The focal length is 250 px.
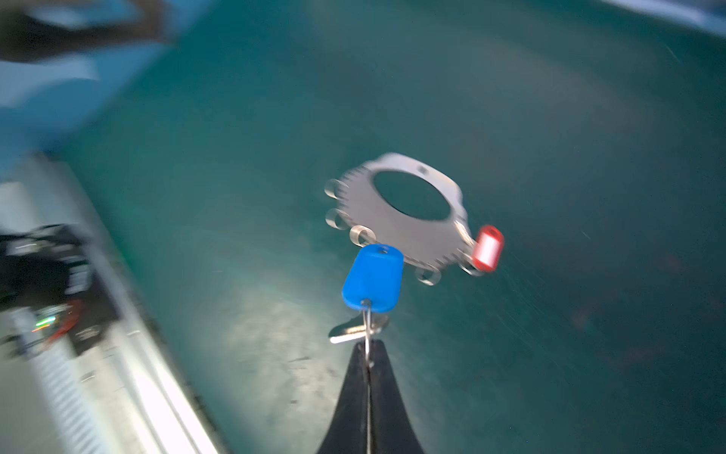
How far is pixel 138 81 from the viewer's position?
49.5cm

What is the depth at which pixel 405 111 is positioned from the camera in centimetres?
36.2

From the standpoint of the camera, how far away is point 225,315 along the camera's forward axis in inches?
12.49

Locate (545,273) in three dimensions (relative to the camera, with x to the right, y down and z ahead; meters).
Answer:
(0.189, 0.066, 0.268)

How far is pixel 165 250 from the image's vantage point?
36.3 centimetres

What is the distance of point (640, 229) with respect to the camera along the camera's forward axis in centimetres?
26.5

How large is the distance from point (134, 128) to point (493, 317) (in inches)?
24.65

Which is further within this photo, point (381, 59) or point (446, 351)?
point (381, 59)

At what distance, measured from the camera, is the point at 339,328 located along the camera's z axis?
288mm

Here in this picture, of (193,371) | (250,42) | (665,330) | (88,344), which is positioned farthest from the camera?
(250,42)

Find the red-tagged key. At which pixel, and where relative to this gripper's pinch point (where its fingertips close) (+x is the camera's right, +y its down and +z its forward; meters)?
(486, 248), offset (0.137, -0.007, 0.191)

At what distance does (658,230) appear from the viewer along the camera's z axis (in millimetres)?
262

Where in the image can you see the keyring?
(416, 231)

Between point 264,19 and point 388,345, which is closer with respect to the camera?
point 388,345

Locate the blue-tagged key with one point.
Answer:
[373, 279]

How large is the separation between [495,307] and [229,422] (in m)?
0.310

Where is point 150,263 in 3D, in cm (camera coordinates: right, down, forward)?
(-30.5, 7.5, 36.1)

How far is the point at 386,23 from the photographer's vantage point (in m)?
0.422

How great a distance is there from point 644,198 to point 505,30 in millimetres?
272

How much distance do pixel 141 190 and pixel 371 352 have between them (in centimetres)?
48.5
